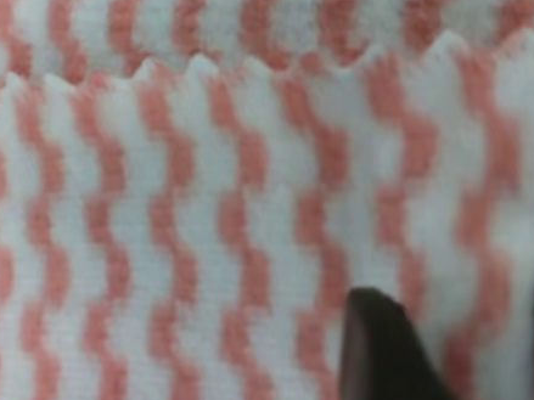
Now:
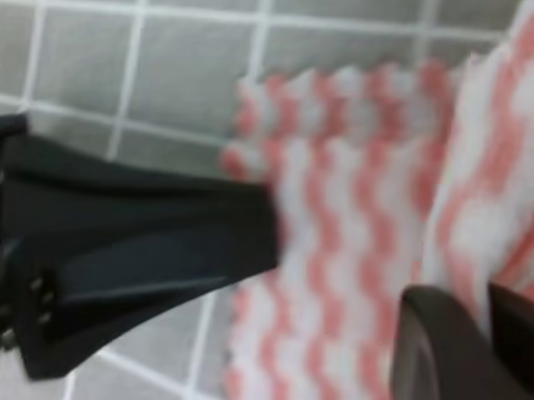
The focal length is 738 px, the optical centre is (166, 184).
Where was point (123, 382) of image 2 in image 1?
out of view
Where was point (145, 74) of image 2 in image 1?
out of view
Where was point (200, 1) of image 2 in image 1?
out of view
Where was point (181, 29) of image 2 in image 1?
out of view
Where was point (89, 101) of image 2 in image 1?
out of view
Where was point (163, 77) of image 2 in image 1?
out of view
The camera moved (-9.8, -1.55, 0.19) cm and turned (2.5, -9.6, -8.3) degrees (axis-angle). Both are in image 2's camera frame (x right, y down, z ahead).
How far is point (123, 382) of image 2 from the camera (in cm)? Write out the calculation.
Same point in image 1: out of view, so can't triangulate
Depth by eye ~ 24.0 cm
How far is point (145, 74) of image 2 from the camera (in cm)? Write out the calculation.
Same point in image 1: out of view, so can't triangulate
Depth by eye ~ 24.2 cm
